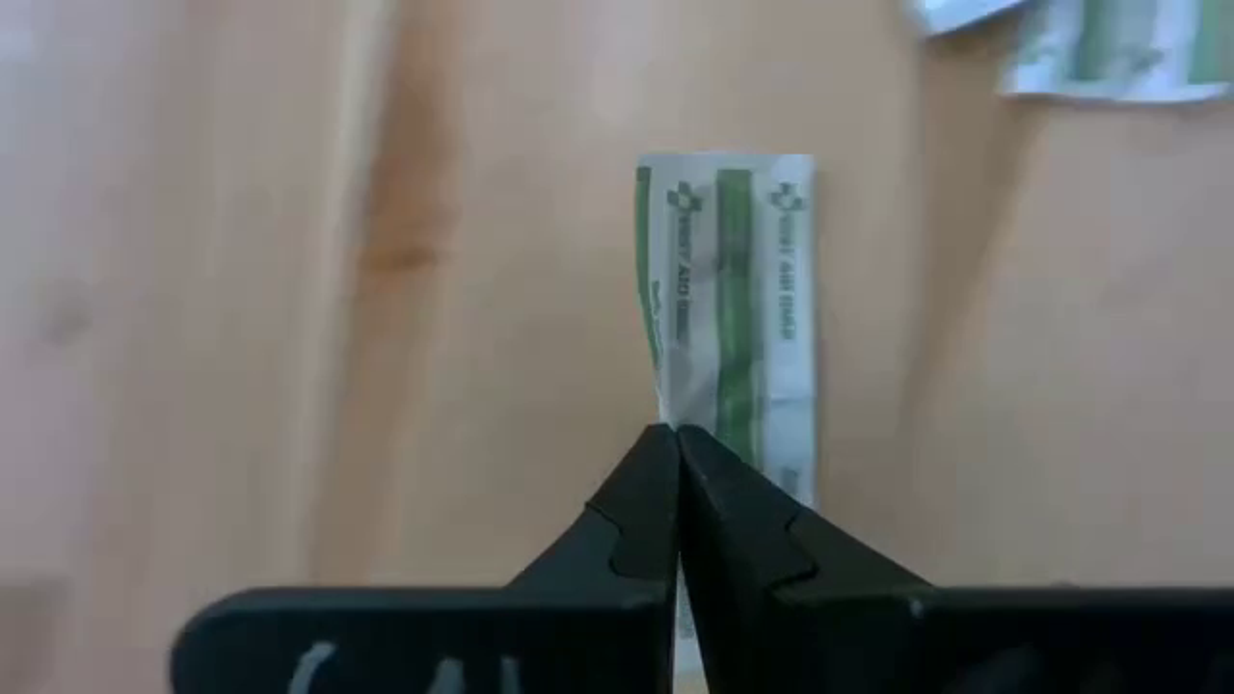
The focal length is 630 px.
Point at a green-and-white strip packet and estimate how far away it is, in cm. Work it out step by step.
Position in the image: (725, 203)
Edges: (647, 329), (815, 328)
Size in pixels = sqrt((815 - 647)**2 + (329 - 328)**2) = 168 px
True size ~ 3.0 cm
Distance from the camera = focal length * true size / size in pixels = 630 * 3.0 / 168 = 11.2 cm
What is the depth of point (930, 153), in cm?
10.9
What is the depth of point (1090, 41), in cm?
10.7
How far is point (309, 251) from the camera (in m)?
0.11
